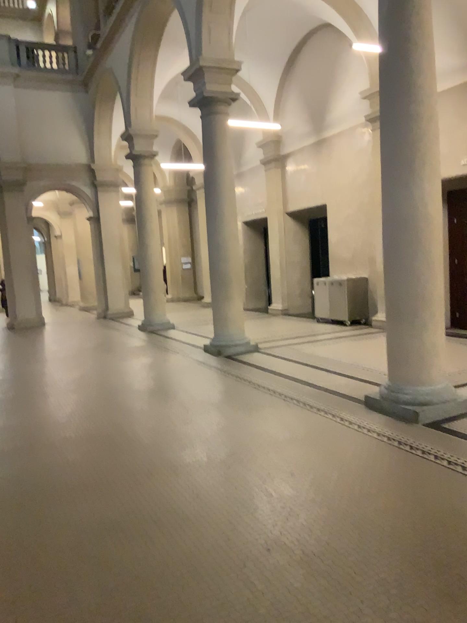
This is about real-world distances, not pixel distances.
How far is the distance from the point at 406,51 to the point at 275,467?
3.75 meters

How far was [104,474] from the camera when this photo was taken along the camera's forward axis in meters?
3.87

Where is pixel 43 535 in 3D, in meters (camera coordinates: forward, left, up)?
(3.06, 1.12, -1.36)

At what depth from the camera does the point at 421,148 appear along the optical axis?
470 cm

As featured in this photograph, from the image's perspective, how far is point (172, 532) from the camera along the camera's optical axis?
2.99 m

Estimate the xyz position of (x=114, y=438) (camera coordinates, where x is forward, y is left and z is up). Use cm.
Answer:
(461, 105, -119)

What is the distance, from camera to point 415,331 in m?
4.84

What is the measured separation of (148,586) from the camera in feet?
8.27

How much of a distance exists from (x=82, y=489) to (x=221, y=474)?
983 mm

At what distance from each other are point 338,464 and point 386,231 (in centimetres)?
223

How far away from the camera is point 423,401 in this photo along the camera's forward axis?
15.5 ft

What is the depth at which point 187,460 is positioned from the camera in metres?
4.04

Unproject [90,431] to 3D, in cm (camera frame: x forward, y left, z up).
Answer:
(483, 133, -118)

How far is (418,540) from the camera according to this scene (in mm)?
2779

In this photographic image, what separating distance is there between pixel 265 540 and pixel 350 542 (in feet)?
1.51

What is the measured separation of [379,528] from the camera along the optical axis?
9.57 feet

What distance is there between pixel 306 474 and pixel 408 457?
2.69 ft
